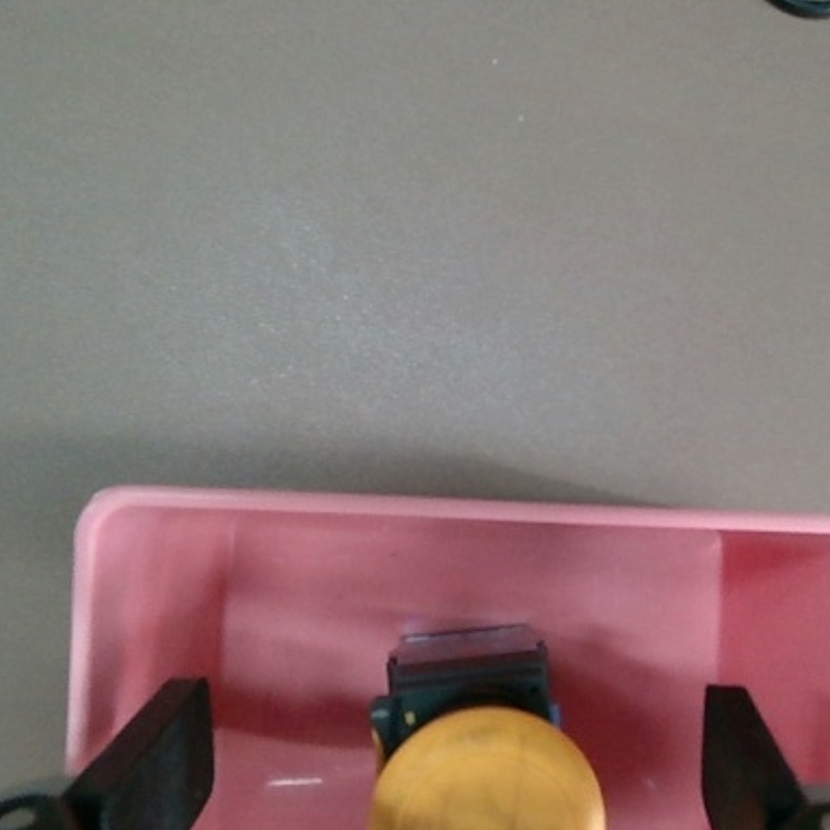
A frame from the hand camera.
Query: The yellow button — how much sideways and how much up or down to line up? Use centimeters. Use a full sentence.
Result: Relative to where the gripper currently aims, the yellow button lies 0.5 cm right and 0.2 cm down.
